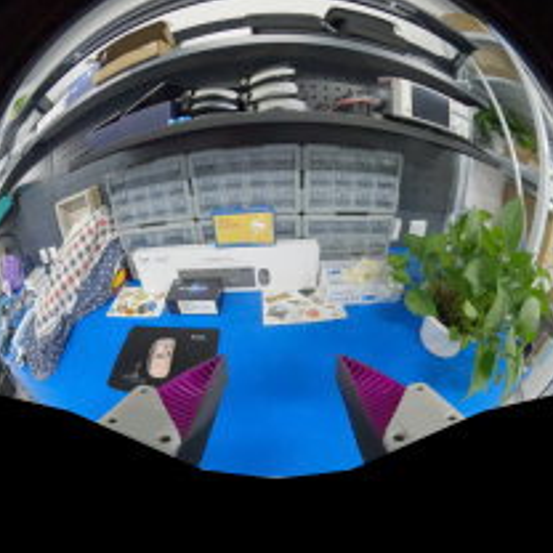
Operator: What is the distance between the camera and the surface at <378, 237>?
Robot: 0.656 m.
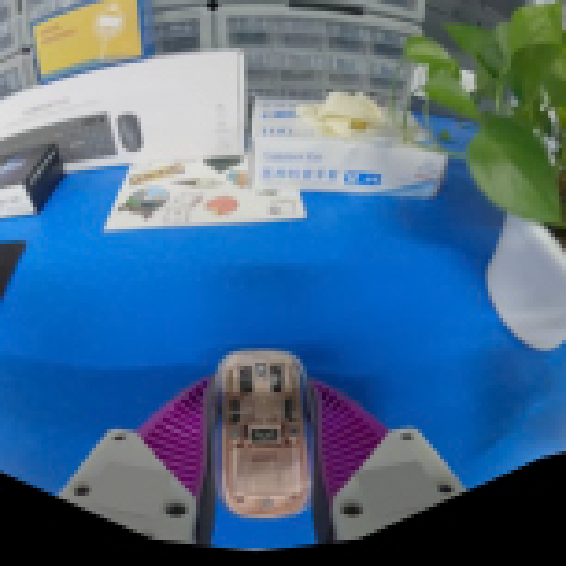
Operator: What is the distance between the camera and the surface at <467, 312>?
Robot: 0.257 m.
